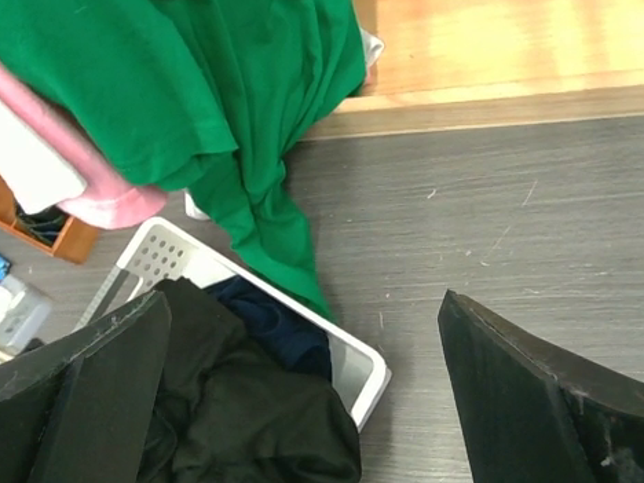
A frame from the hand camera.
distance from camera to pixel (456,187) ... 54 cm
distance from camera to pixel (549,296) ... 48 cm
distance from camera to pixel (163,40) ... 31 cm
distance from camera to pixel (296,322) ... 48 cm
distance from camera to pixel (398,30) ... 62 cm
